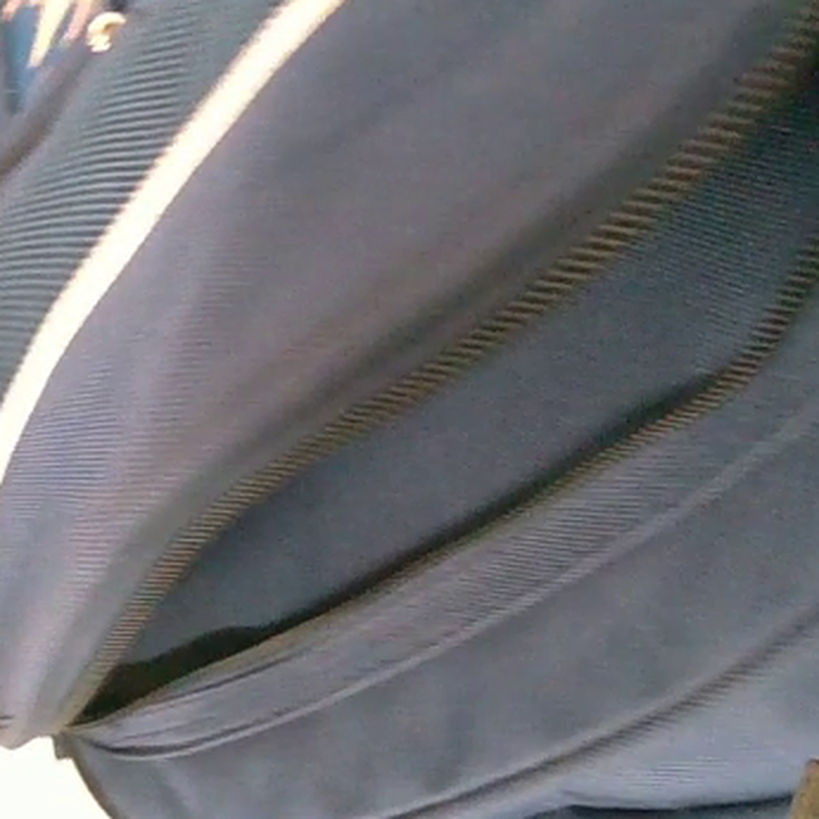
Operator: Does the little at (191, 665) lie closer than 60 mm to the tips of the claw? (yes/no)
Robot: no
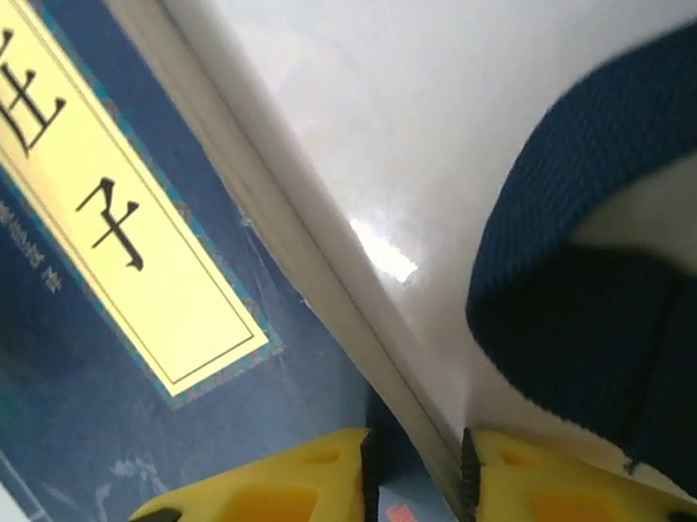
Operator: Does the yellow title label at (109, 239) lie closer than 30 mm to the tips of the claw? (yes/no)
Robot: no
